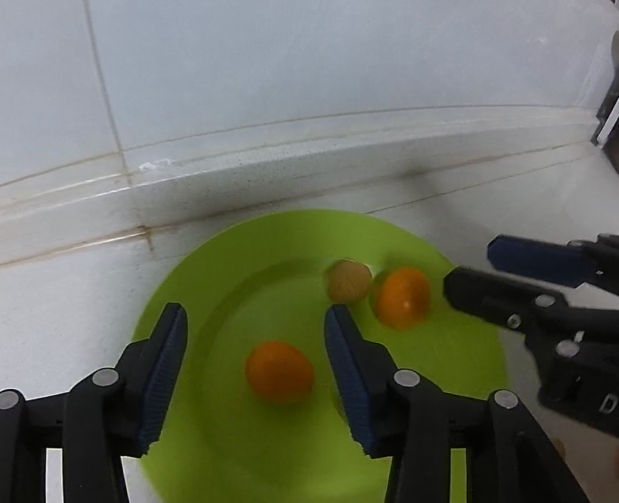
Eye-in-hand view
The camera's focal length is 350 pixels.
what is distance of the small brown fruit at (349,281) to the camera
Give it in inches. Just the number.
8.2

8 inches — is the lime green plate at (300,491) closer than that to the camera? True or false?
True.

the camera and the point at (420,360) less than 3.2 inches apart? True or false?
False.

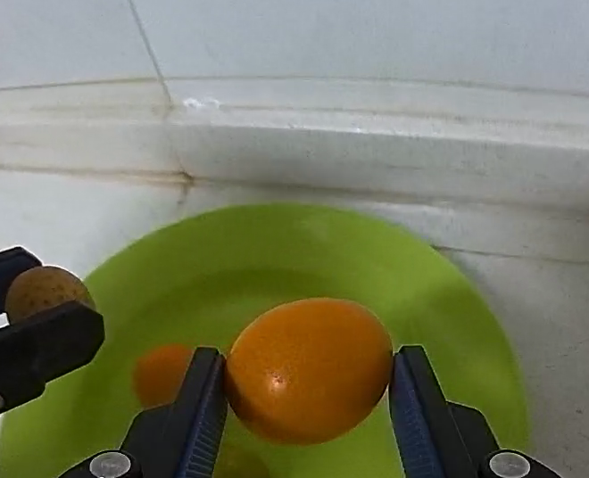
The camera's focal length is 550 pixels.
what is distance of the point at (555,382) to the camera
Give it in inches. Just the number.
8.0

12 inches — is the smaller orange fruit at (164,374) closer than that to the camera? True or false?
True.

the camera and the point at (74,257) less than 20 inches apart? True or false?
True.

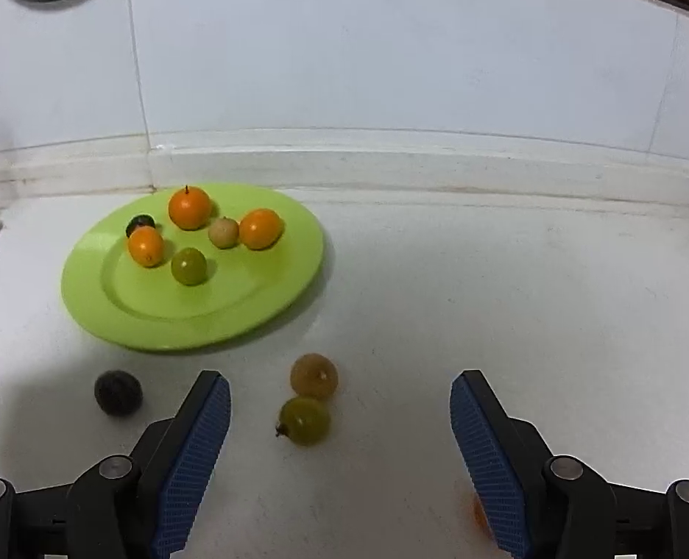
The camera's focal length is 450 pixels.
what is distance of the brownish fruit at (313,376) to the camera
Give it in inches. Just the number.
10.0

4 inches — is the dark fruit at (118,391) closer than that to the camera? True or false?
False.

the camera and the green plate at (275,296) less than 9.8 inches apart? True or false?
False.

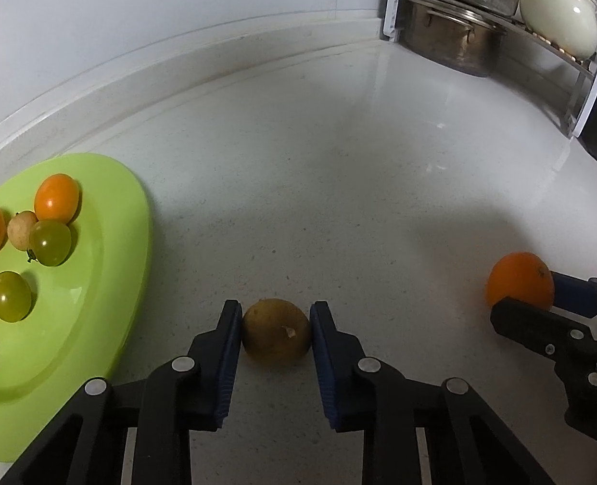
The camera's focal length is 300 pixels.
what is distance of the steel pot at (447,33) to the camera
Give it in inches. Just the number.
13.9

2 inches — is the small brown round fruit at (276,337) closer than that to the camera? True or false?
False.

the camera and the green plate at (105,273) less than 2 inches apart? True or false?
False.

